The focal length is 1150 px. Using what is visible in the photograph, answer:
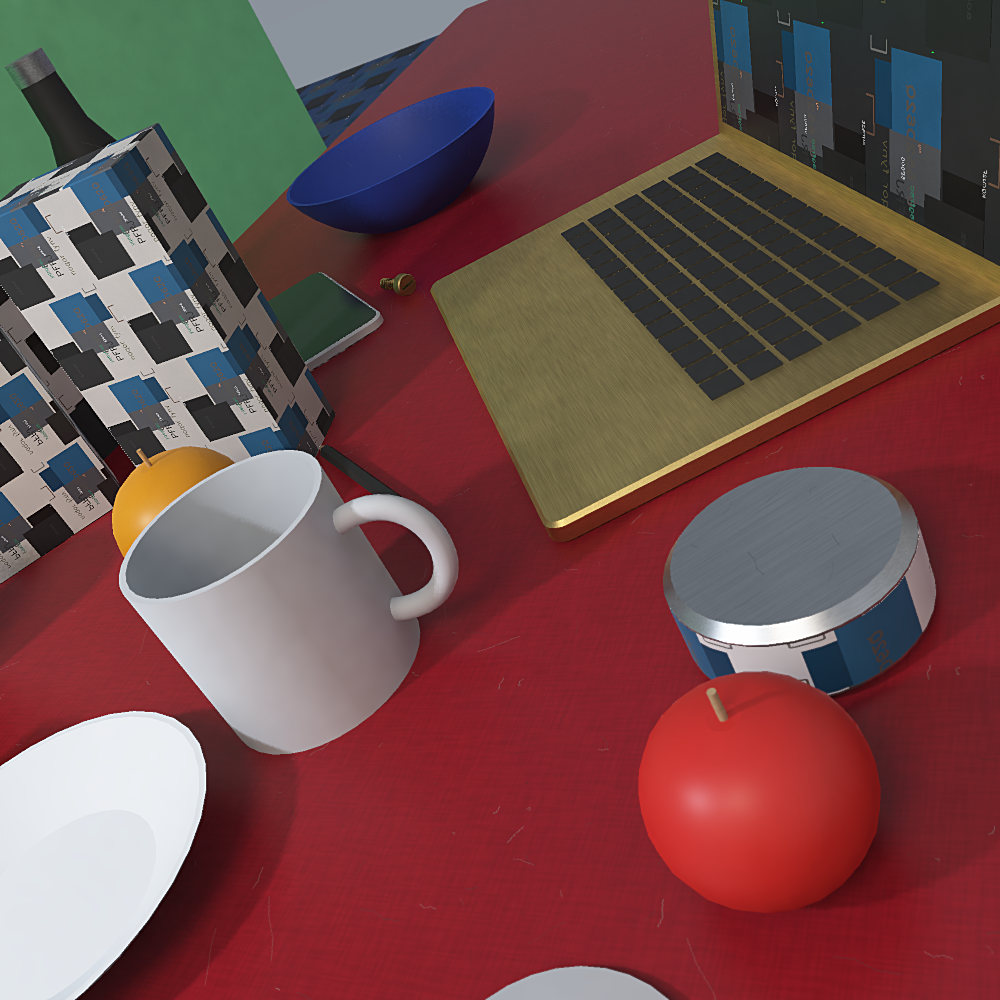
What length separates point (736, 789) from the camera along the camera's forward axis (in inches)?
11.24

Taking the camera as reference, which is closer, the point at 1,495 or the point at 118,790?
the point at 118,790

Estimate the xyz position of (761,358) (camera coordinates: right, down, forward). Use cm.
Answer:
(11.7, -6.3, 51.5)

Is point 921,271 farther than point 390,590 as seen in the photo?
Yes

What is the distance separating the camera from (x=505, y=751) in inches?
16.11

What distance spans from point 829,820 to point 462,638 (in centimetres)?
21.1

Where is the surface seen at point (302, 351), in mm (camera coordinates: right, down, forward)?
(-133, -100, 775)

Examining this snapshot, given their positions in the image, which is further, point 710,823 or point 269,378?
point 269,378

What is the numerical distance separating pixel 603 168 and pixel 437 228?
0.447 ft

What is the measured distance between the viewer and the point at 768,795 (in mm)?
283

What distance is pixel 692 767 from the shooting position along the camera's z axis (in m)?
0.29

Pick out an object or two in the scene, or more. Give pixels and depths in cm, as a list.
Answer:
- bowl (394, 155): 99.4 cm
- can (803, 579): 36.1 cm

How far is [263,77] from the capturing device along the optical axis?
1.64m

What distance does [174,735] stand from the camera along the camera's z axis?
0.46 m

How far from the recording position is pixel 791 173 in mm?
658

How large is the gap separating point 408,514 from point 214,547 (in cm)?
10.8

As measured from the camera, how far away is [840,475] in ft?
1.29
